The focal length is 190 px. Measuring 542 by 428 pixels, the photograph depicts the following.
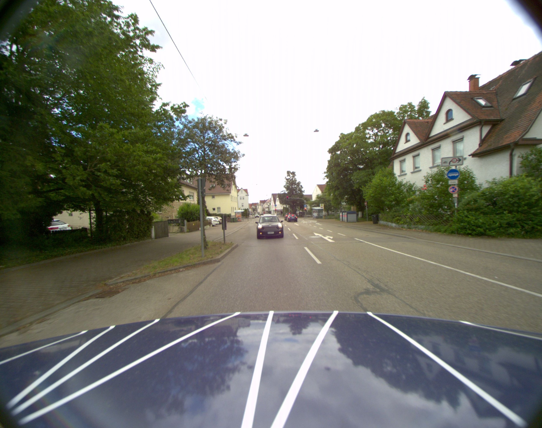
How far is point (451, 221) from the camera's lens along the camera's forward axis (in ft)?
35.3

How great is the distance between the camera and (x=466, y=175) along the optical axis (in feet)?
35.6

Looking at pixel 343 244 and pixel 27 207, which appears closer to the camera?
pixel 27 207

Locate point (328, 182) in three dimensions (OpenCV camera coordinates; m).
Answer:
(10.30, -6.10, 34.51)

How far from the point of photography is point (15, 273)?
216 inches

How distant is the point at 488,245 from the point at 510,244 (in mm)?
874

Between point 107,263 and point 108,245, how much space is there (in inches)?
125

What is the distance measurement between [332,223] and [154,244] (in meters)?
24.1

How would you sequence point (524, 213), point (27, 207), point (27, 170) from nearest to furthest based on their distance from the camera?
point (27, 170) → point (27, 207) → point (524, 213)

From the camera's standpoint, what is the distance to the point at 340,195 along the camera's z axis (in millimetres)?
30928

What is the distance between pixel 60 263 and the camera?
6716 millimetres

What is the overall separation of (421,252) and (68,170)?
527 inches

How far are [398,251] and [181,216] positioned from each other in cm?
2058

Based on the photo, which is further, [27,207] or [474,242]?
[474,242]

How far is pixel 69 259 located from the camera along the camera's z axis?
701cm

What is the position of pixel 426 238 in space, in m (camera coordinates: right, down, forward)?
(9.03, 1.30, 11.13)

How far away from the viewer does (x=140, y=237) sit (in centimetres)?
1085

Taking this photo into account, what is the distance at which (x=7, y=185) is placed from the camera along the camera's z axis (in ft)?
16.2

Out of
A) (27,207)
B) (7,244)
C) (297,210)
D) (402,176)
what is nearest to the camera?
(27,207)

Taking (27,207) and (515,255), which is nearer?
(27,207)

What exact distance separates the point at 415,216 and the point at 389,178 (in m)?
4.44

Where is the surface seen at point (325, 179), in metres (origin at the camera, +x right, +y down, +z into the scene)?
(9.86, -6.80, 35.46)

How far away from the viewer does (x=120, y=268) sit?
20.6 feet
